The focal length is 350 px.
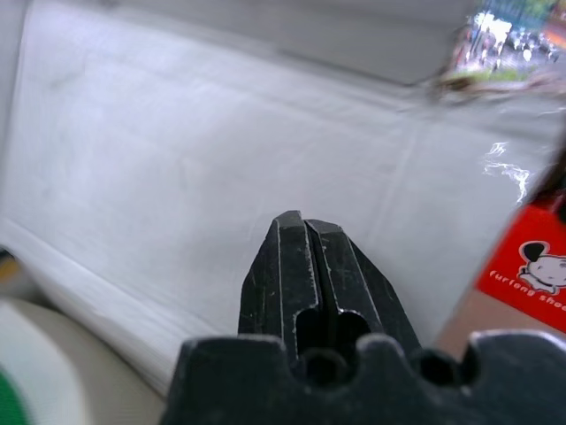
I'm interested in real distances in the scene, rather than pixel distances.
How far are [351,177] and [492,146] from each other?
4.0cm

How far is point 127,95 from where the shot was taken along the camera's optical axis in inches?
5.82

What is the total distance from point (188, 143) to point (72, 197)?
72 mm

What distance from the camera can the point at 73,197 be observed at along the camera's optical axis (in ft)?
0.54

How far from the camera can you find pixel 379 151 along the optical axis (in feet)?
0.35

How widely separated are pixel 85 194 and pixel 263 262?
0.12 m

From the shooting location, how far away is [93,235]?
164mm

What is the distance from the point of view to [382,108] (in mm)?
106

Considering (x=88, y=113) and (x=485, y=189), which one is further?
(x=88, y=113)

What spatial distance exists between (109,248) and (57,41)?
10.1 cm

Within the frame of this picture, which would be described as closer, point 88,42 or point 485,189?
point 485,189

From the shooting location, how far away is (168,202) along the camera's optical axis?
140 mm

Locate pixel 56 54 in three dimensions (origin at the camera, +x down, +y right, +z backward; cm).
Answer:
(-7.5, -10.5, -16.3)

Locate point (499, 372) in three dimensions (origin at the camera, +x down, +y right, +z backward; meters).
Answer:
(0.025, 0.034, -0.053)

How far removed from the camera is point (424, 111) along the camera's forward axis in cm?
10.2

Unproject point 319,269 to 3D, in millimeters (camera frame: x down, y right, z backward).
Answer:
(12, 9, -72)

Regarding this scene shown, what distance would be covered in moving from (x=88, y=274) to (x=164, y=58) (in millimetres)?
109

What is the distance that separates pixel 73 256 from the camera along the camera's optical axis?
17.4 cm

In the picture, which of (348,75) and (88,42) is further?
(88,42)

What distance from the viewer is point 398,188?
0.343ft

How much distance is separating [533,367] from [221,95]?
11.8 cm
